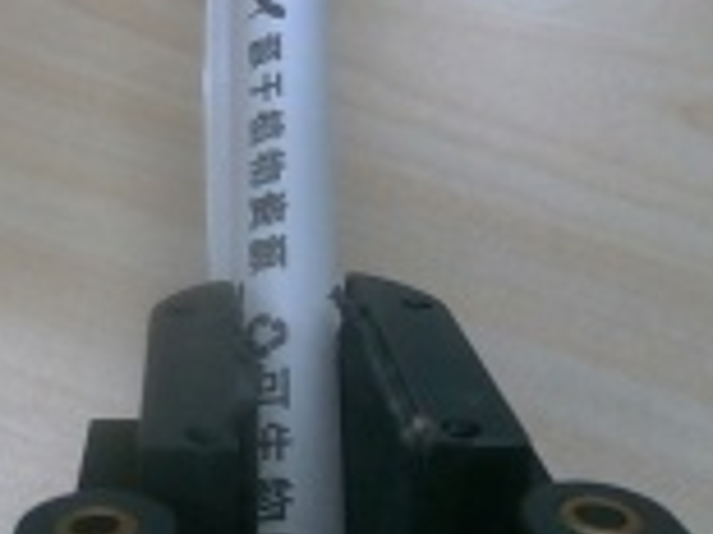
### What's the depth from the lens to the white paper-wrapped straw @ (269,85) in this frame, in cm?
11.6

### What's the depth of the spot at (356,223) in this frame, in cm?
16.0

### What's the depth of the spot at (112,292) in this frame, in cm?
15.0

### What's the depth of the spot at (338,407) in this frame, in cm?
9.6

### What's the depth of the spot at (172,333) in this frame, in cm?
9.1

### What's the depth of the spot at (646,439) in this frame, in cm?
14.3

